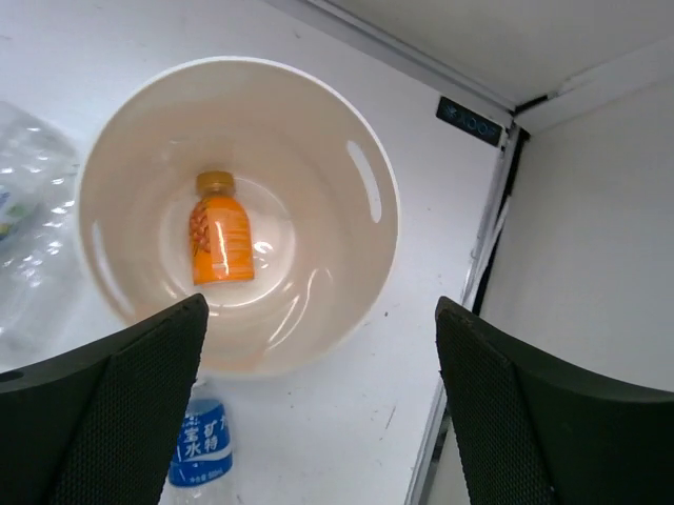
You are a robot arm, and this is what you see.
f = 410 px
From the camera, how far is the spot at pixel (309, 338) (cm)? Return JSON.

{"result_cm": 29.5}

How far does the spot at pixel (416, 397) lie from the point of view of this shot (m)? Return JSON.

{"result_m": 0.548}

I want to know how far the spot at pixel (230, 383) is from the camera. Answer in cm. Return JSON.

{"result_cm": 47.8}

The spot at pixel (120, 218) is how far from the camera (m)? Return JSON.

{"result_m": 0.275}

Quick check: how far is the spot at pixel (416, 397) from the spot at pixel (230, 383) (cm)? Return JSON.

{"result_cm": 24.4}

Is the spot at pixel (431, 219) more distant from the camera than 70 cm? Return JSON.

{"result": false}

